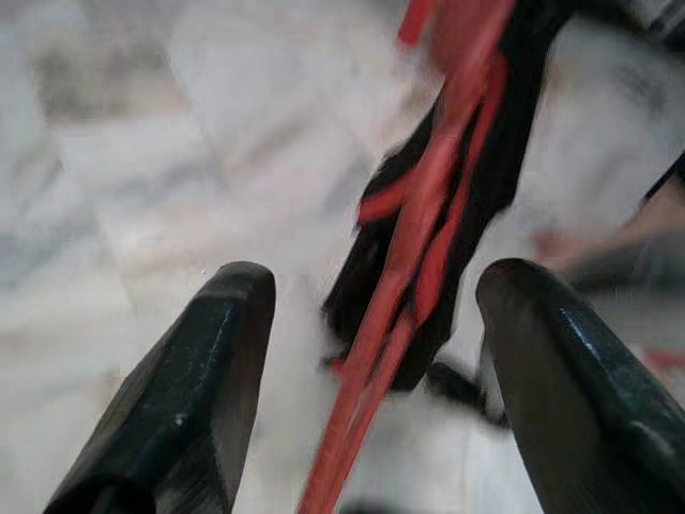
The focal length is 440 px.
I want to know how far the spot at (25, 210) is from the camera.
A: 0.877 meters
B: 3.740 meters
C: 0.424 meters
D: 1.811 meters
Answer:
A: 0.877 meters
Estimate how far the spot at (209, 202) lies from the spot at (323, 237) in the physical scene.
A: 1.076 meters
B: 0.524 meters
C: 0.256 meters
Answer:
C: 0.256 meters
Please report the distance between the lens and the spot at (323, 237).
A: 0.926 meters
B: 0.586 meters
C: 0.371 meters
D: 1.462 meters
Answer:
A: 0.926 meters
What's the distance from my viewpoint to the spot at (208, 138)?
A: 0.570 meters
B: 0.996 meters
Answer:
B: 0.996 meters
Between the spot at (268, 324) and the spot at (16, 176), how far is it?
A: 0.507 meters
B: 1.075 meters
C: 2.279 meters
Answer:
B: 1.075 meters
